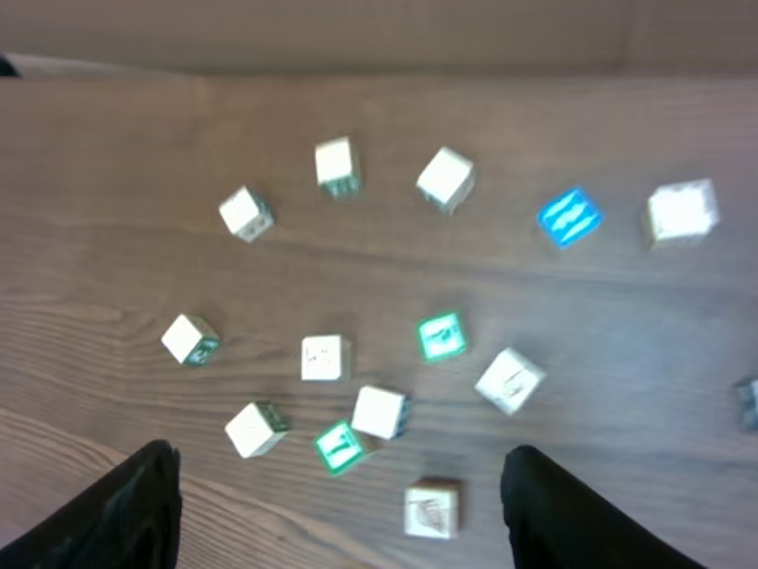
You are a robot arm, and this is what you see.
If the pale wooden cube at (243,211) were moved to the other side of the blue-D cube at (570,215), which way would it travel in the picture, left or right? Right
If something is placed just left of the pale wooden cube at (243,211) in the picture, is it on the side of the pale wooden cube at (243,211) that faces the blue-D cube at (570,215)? No
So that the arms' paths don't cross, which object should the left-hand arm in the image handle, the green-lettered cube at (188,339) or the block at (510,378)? The green-lettered cube
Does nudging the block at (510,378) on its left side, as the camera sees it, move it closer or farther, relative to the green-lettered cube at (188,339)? Farther
